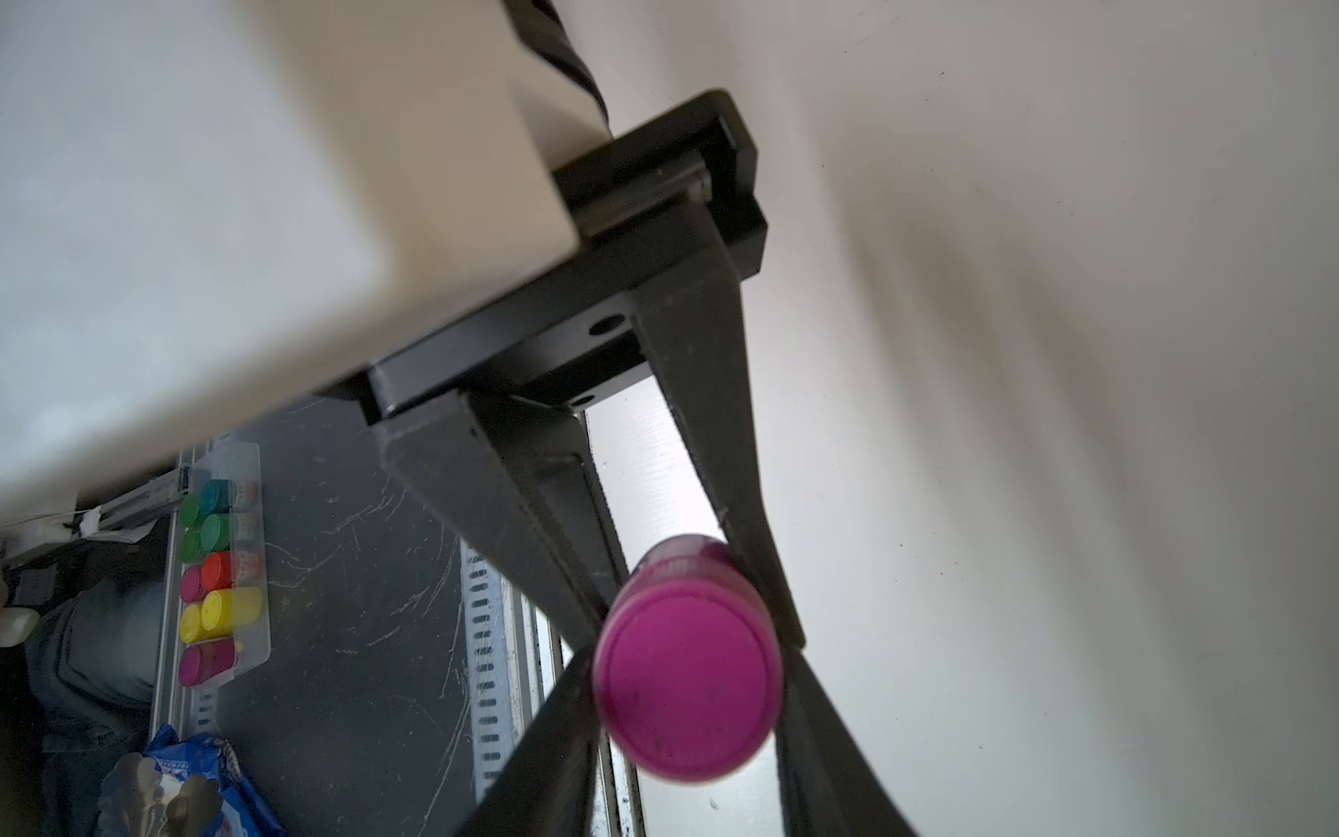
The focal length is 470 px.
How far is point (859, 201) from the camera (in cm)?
30.3
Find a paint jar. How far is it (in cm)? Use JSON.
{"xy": [678, 561], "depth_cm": 8.9}
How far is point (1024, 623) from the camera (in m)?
0.236
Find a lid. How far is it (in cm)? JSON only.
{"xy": [686, 677], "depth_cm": 8.1}
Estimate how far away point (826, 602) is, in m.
0.272
